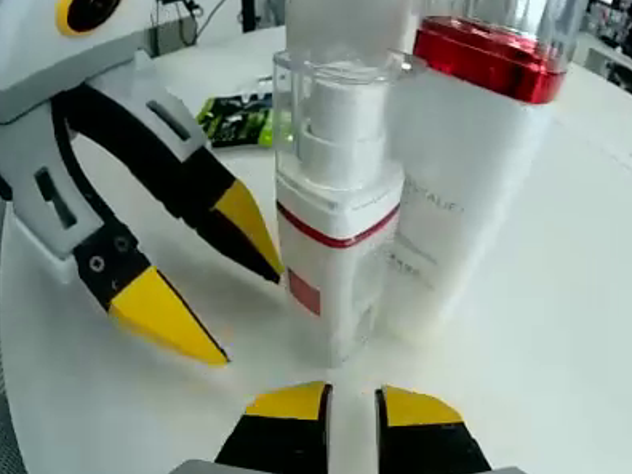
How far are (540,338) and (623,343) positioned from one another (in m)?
0.07

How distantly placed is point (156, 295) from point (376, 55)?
0.341ft

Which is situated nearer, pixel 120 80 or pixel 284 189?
pixel 284 189

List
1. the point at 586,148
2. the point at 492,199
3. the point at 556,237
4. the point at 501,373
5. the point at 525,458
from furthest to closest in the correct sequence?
the point at 586,148, the point at 556,237, the point at 501,373, the point at 525,458, the point at 492,199

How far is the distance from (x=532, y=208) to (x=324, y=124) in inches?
8.30

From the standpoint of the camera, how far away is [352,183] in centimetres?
7.6

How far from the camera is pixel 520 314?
15.2 cm

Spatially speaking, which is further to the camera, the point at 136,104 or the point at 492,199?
the point at 136,104

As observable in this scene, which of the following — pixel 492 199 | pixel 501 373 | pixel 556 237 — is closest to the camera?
pixel 492 199

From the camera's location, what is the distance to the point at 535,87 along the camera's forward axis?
0.06m

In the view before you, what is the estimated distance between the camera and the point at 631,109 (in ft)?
1.43

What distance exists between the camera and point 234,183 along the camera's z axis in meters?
0.14

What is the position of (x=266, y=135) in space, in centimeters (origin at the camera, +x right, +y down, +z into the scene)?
(-4.2, -8.2, 26.7)

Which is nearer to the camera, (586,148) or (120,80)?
(120,80)

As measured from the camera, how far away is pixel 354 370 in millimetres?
139

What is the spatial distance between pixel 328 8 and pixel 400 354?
0.464 feet

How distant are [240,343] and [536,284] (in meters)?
0.17

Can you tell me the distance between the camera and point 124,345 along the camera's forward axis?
5.70 inches

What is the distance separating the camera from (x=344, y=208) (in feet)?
0.25

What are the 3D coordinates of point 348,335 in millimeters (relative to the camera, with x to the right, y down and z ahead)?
(11, 36, 121)

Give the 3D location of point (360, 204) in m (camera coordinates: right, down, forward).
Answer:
(0.010, -0.008, 0.078)

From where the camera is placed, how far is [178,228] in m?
0.20

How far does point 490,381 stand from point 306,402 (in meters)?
0.09
